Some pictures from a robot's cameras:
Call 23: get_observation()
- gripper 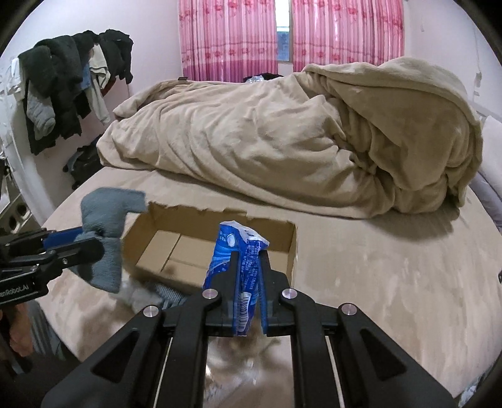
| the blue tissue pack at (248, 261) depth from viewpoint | 11.5cm. |
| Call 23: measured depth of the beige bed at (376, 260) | 28.9cm. |
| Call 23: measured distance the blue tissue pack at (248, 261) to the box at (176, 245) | 24.2cm. |
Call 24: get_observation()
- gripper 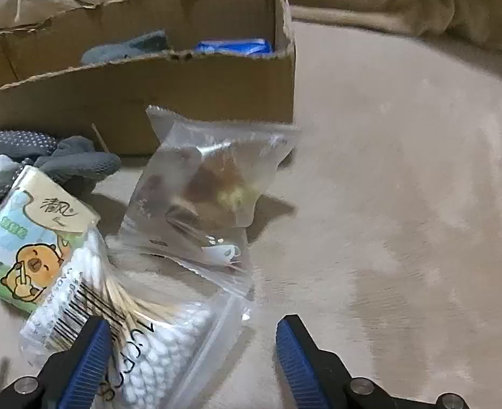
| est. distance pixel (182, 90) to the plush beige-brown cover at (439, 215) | 15.8cm. |
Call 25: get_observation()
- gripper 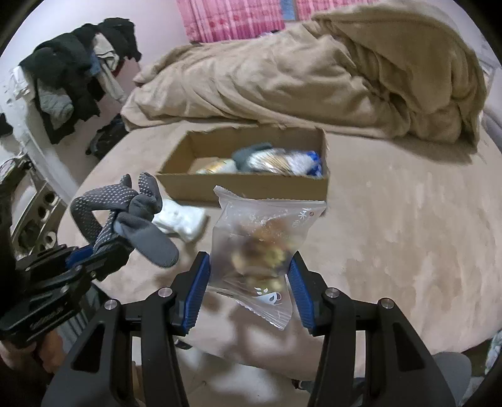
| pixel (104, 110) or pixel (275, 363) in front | Pixel (275, 363). |
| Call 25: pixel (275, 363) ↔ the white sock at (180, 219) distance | 22.2cm. |
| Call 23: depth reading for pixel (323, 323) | 6.4cm. |
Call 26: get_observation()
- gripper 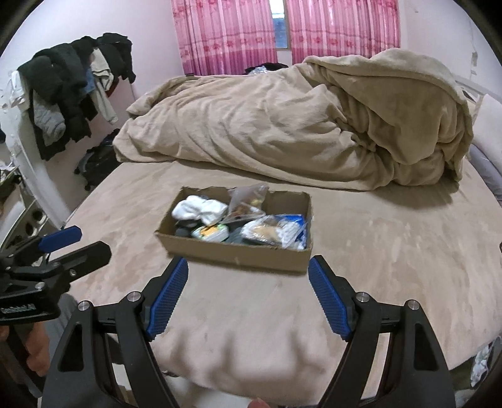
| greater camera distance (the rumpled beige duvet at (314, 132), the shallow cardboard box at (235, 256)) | The rumpled beige duvet. |
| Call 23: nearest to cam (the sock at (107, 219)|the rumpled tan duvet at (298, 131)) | The sock. |
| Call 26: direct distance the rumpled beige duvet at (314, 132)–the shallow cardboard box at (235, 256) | 29.9cm. |
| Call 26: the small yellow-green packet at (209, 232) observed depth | 30.3cm. |
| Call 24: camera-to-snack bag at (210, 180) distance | 13.4cm. |
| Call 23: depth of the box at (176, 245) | 31.8cm. |
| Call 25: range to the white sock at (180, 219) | 25.5cm. |
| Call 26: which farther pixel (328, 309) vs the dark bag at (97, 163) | The dark bag at (97, 163). |
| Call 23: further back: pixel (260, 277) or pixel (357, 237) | Pixel (357, 237). |
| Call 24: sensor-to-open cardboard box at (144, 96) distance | 15.4cm. |
